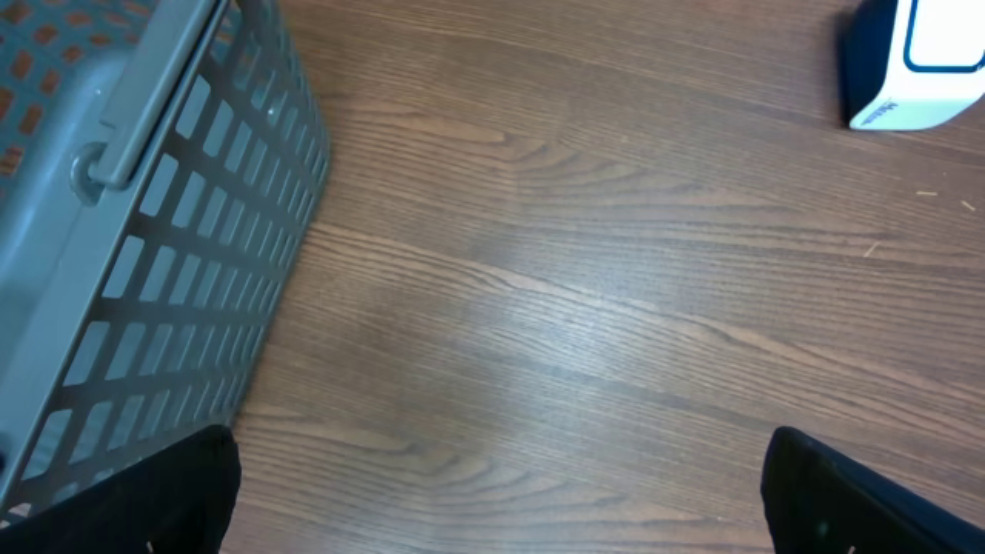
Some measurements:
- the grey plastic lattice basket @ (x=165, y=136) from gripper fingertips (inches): 7.1
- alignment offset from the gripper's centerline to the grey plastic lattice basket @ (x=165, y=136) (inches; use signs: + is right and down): -5.0, -1.5
